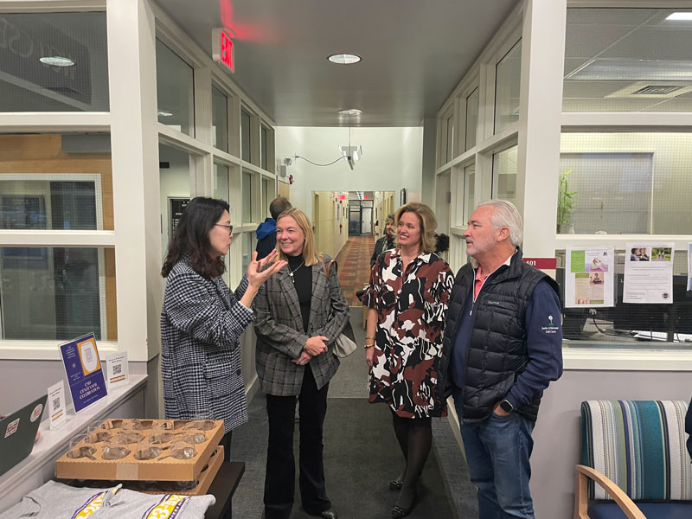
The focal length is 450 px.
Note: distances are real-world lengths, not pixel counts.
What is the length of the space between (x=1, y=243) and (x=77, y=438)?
4.23 ft

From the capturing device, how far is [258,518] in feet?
8.16

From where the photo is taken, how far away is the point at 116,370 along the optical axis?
2.04 meters

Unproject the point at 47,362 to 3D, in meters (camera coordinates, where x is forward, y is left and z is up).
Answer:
(2.27, 1.50, -0.52)

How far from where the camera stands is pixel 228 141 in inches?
155

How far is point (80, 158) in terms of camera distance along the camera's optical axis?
2297 millimetres

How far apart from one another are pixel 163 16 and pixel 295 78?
55.7 inches

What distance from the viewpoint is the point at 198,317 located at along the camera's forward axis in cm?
182

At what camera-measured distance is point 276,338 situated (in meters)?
2.18

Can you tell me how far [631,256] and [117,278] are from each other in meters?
2.55

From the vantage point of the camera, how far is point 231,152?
3.99m

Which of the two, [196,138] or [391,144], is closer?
[196,138]

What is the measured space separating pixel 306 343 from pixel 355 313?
5.57 m

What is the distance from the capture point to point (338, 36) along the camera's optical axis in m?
2.77

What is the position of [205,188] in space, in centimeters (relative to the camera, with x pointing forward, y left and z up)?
(323, 101, 51)

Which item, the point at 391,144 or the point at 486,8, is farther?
the point at 391,144

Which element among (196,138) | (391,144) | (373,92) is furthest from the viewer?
(391,144)

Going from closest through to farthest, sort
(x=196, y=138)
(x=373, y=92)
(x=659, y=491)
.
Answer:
(x=659, y=491)
(x=196, y=138)
(x=373, y=92)

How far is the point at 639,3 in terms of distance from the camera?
220 cm

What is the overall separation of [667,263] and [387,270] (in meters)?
1.39

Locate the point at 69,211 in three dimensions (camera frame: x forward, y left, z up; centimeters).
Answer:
(232, 142, 25)

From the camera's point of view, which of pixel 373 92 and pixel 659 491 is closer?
pixel 659 491

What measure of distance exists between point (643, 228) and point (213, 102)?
3.02m
